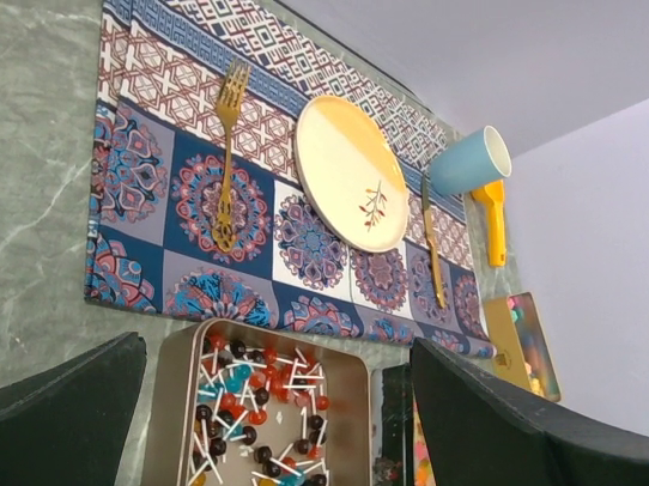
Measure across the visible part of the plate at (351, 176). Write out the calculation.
Physical span ≈ 20.6 cm
Edge pixels: (310, 101), (390, 248)
Span in pixels = √((390 - 310)² + (248 - 101)²) = 167 px
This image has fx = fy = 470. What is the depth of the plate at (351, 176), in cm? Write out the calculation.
Depth = focal length · physical span / span in pixels = 470 · 20.6 / 167 = 58.0 cm
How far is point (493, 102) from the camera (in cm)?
82.9
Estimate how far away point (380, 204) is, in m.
0.615
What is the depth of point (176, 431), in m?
0.314
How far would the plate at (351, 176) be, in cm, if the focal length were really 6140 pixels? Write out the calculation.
Depth = focal length · physical span / span in pixels = 6140 · 20.6 / 167 = 757.4 cm
